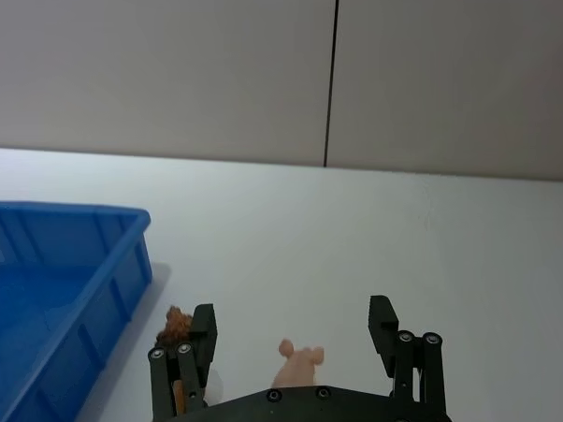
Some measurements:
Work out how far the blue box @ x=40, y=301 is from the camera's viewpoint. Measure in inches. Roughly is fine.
13 in, roughly.
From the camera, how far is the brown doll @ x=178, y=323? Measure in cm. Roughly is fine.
About 23 cm.
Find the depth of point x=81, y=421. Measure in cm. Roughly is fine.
24 cm from the camera.
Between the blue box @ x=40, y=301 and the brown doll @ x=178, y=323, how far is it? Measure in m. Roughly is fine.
Close to 0.18 m.
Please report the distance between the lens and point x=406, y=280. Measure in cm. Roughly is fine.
Estimated at 36 cm.
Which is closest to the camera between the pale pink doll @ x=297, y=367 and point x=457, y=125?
The pale pink doll @ x=297, y=367, I think.
